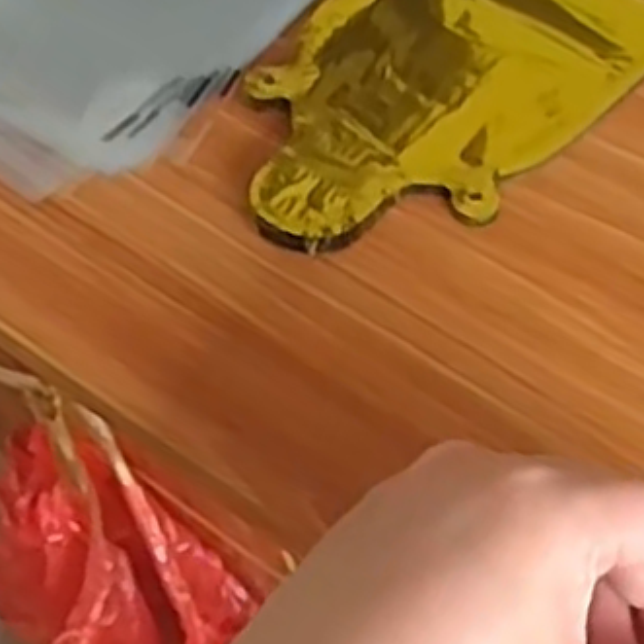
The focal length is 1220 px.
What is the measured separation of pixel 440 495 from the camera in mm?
273

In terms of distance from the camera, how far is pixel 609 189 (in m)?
0.40

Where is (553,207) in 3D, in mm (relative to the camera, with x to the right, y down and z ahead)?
(76, -38, 396)

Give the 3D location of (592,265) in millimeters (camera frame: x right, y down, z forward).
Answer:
(86, -18, 382)

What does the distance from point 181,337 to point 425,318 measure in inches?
2.94

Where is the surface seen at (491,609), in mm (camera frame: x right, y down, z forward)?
(36, 61, 260)

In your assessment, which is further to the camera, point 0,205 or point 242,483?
point 0,205

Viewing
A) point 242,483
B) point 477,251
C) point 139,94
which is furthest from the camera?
point 139,94

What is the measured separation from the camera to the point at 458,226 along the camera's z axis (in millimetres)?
396

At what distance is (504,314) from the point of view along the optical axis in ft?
1.22

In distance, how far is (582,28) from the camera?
0.44 m

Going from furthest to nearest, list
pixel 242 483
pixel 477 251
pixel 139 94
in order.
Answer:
pixel 139 94, pixel 477 251, pixel 242 483

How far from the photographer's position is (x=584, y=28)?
435 millimetres

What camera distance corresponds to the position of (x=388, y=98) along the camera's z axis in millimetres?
425

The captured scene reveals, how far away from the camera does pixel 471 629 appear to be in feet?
0.85

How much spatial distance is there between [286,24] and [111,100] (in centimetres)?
7.2

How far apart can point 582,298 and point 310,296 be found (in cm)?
8.5

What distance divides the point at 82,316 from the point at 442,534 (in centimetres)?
16.8

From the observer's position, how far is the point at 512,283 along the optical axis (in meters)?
0.38

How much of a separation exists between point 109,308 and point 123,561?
0.19 m

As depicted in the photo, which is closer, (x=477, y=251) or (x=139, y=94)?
(x=477, y=251)

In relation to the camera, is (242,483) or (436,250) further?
(436,250)

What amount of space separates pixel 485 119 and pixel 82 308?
0.15 metres
